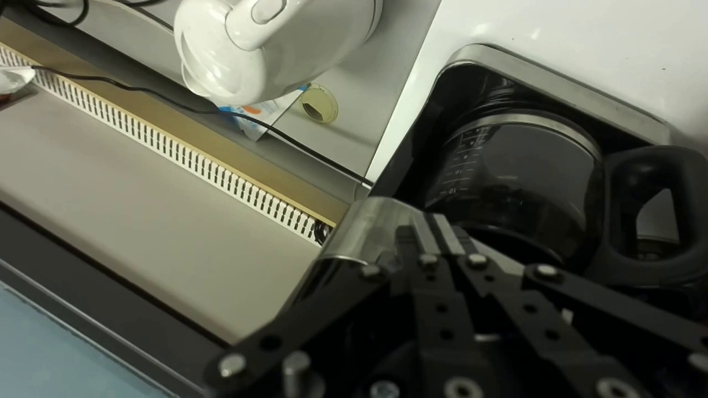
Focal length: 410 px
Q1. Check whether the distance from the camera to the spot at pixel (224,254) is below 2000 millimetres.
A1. yes

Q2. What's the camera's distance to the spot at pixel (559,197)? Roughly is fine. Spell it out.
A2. two hundred sixty-one millimetres

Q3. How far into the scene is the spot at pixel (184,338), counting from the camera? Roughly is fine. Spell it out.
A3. five hundred fourteen millimetres

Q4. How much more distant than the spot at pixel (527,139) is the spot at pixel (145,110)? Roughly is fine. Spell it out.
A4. three hundred ninety millimetres

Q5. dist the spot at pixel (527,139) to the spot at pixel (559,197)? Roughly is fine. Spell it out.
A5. fifty-five millimetres

